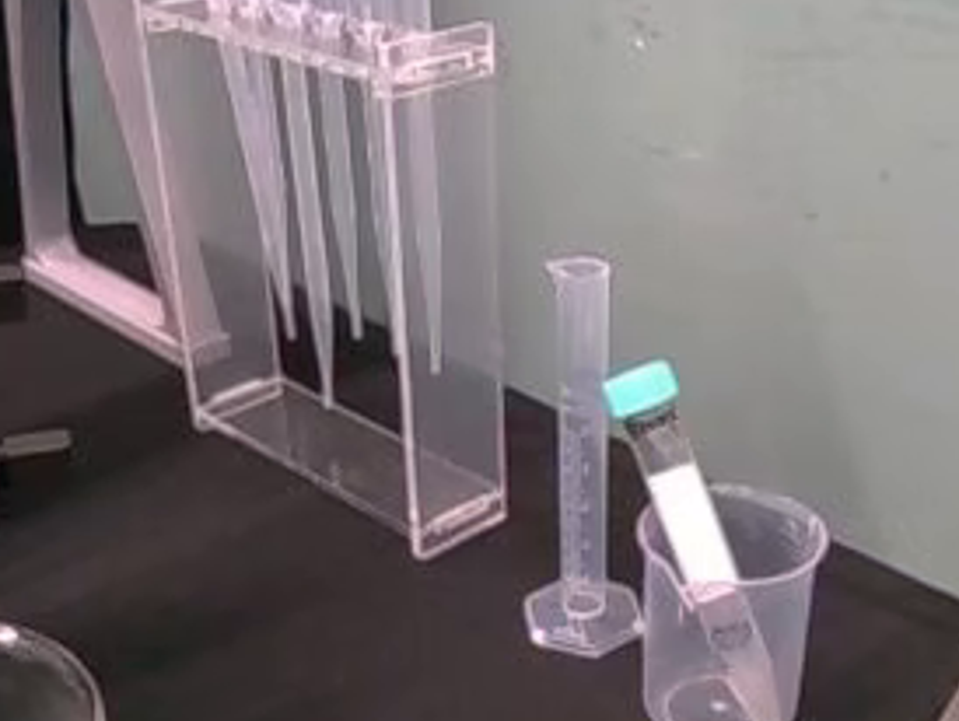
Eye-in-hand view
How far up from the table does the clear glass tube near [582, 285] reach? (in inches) 5.2 inches
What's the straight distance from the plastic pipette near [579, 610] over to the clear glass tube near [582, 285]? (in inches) 4.8 inches
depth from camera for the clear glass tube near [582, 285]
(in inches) 16.8 inches
